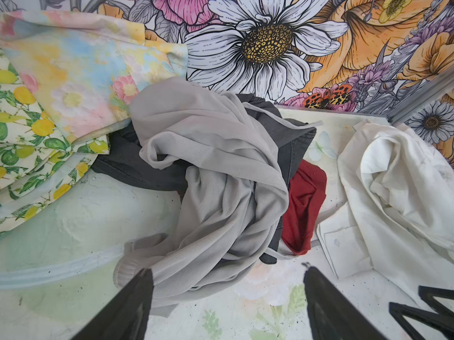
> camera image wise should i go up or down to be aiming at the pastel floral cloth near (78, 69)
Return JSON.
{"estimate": "up"}
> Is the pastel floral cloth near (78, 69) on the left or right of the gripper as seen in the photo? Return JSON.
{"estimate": "left"}
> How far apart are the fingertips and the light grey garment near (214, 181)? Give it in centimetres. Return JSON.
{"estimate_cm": 14.1}
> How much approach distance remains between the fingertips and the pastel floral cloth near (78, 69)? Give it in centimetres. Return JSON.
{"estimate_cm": 25.5}
